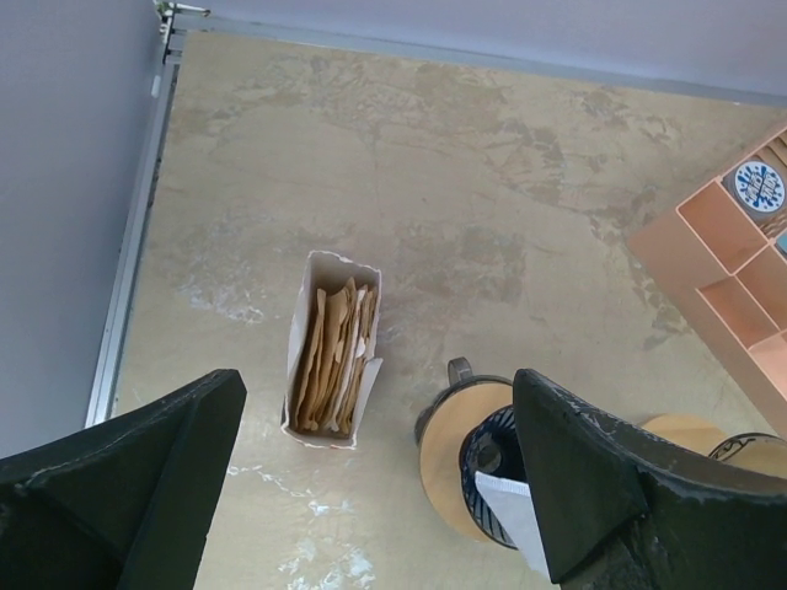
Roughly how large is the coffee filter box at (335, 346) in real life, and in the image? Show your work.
Real span ~ 14.1 cm
Opposite edges: (323, 446), (347, 259)
Span in pixels = sqrt((347 - 323)**2 + (446 - 259)**2) = 189 px
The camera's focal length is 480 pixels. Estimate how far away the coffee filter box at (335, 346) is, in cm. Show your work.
Distance = focal length * real span / span in pixels = 480 * 14.1 / 189 = 35.8 cm
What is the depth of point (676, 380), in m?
0.514
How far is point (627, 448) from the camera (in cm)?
8.4
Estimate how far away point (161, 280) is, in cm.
46.9
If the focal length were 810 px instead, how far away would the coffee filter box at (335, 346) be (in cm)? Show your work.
Distance = focal length * real span / span in pixels = 810 * 14.1 / 189 = 60.4 cm
